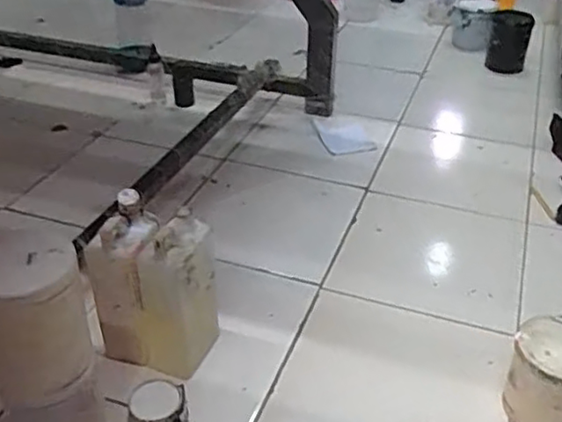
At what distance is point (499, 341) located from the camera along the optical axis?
945 millimetres

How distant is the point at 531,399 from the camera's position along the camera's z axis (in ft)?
2.514

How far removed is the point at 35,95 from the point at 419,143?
114.1cm

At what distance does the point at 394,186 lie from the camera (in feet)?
4.256

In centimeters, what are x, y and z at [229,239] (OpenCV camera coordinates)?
(-9.1, 5.1, 116.9)

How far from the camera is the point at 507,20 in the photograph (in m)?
1.761

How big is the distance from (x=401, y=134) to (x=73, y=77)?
0.979m

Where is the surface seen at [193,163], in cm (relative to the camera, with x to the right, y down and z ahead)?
(-17.5, -9.4, 129.3)

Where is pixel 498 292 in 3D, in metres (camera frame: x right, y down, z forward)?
(0.345, 0.129, 1.024)

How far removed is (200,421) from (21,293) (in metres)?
0.320

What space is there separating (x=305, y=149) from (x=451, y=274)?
0.492 m

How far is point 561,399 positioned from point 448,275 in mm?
330

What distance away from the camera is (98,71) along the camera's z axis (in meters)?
1.872

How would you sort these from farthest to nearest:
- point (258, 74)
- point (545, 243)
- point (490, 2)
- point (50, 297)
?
point (490, 2)
point (258, 74)
point (545, 243)
point (50, 297)

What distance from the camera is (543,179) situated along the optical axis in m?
1.337

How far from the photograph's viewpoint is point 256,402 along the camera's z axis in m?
0.852

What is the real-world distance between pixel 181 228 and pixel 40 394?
241 millimetres

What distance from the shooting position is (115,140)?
149.9cm

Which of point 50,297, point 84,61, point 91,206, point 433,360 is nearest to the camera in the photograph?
point 50,297

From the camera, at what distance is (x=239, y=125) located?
1582 mm

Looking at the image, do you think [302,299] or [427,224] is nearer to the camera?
[302,299]

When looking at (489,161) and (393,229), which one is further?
(489,161)

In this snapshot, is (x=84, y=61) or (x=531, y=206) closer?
(x=531, y=206)
